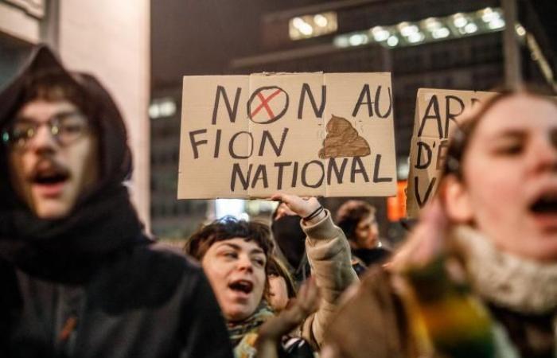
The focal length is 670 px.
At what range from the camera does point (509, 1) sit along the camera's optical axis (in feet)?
40.6

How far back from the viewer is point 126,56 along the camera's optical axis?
825cm

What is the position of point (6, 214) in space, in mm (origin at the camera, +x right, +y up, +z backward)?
(-735, -96, -1823)

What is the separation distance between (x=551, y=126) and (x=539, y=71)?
31317 mm

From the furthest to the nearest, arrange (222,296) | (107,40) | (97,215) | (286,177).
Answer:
(107,40) → (286,177) → (222,296) → (97,215)

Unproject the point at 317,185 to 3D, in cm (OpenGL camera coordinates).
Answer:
(20, -3, -347)

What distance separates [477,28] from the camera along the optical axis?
201 ft

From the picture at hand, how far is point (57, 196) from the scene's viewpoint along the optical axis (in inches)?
71.1

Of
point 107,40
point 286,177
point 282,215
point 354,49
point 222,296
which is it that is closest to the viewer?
point 222,296

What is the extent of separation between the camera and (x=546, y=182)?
56.1 inches

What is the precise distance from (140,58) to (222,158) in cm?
550

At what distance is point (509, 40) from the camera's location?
1401 cm

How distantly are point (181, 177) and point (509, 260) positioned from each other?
228 centimetres

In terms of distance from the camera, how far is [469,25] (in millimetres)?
61125

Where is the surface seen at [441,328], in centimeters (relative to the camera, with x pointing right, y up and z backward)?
(30, -28, -125)

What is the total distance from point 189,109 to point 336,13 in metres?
65.3

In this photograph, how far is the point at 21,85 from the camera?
1.87m

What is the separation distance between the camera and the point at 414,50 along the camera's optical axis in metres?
63.8

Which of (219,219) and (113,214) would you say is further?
(219,219)

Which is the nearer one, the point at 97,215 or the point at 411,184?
the point at 97,215

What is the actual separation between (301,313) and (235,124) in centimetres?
171

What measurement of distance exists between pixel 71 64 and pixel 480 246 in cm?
647
